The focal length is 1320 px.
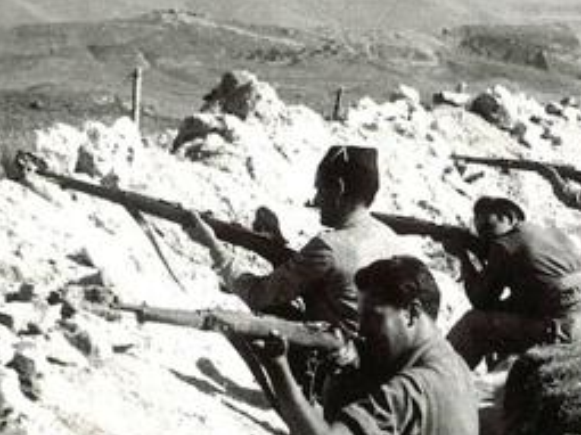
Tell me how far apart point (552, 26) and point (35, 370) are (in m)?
40.0

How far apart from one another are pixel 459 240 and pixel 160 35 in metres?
29.9

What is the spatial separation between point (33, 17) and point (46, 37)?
7805mm

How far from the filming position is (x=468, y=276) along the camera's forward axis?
834 cm

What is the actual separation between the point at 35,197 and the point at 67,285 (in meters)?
1.31

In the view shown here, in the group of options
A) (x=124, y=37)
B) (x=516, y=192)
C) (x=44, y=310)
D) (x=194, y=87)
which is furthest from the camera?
(x=124, y=37)

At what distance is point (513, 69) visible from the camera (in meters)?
37.0

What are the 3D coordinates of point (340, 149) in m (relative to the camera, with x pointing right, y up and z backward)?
(0.21, 0.29, -5.61)

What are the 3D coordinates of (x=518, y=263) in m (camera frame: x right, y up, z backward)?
(1.39, -0.28, -8.00)

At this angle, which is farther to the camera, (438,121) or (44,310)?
(438,121)

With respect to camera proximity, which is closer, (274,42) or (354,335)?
(354,335)

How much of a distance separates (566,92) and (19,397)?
3007 cm

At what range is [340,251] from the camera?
18.5 feet

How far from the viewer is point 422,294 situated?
4.20 m

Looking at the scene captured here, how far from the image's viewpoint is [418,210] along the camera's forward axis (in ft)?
47.0

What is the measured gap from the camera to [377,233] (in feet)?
18.9

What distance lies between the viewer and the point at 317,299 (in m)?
5.81

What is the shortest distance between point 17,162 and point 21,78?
23817 millimetres

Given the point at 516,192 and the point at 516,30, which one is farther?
the point at 516,30

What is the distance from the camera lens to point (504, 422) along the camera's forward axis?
818 centimetres

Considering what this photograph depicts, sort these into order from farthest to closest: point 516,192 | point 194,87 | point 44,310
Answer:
point 194,87 → point 516,192 → point 44,310

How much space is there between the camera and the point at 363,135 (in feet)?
49.0

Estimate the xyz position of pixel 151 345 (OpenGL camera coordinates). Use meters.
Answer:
(-0.82, -0.75, -7.85)
